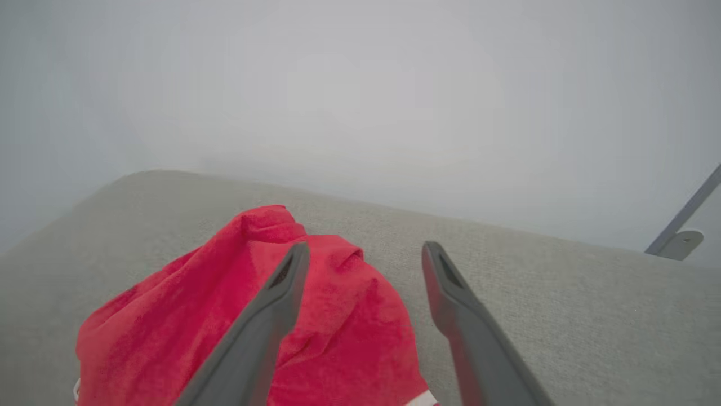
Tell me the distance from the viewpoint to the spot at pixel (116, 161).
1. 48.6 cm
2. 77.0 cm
2
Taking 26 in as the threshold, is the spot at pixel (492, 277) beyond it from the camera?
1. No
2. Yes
1
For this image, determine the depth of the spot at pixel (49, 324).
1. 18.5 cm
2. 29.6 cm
2
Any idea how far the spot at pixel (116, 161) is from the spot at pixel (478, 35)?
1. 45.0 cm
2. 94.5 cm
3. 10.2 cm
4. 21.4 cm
2
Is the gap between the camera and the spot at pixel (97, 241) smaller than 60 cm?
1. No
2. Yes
2
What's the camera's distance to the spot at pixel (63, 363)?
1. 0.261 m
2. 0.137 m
1
